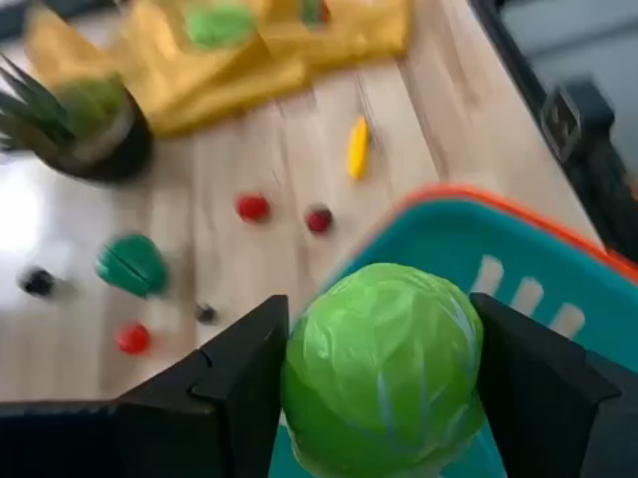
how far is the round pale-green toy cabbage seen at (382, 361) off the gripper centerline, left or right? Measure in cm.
left by 0.3 cm
